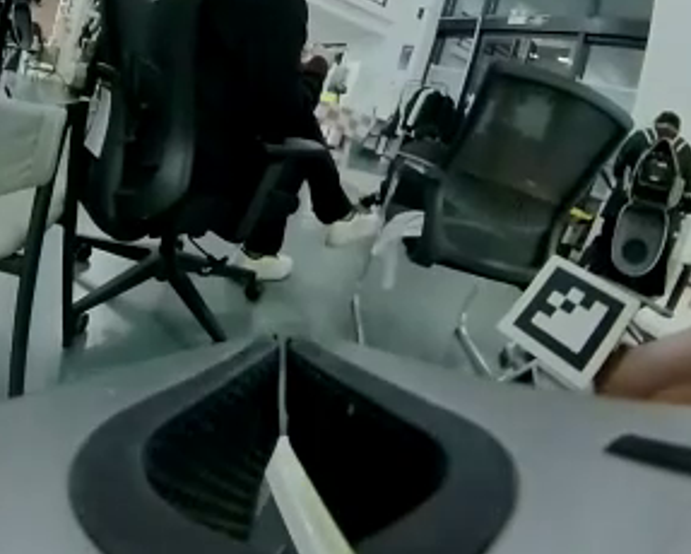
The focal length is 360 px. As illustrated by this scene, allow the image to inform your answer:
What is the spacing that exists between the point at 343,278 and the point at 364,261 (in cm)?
29.3

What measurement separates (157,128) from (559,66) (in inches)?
199.43

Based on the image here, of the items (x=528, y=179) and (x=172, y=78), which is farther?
(x=528, y=179)

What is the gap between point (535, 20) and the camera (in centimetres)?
389.1

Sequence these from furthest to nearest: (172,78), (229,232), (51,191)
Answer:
1. (229,232)
2. (172,78)
3. (51,191)

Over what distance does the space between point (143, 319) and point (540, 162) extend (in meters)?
1.238

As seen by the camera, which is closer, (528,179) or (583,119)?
(583,119)

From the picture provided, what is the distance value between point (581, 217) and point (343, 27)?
16.434ft

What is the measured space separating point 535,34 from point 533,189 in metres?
4.609

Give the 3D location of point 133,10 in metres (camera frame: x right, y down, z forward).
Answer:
(-0.421, -0.516, 0.513)

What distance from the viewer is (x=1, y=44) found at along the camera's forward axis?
1.806 metres

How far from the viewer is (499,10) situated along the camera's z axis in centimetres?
436.0

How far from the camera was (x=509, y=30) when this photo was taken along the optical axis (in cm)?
426.6

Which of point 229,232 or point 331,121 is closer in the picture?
point 229,232

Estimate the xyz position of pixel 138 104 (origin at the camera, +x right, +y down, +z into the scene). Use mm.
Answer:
(-434, -343, 621)

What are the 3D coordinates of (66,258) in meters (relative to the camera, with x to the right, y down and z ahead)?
(-0.554, -0.003, 0.615)

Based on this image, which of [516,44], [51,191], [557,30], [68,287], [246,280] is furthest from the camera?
[516,44]

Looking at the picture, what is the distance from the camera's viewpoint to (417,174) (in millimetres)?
1125

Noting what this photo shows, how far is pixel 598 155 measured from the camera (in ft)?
3.097

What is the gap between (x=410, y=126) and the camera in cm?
502.7

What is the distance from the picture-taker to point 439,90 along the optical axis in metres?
4.920

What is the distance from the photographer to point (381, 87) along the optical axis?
5.983 meters

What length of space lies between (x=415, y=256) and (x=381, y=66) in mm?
6097
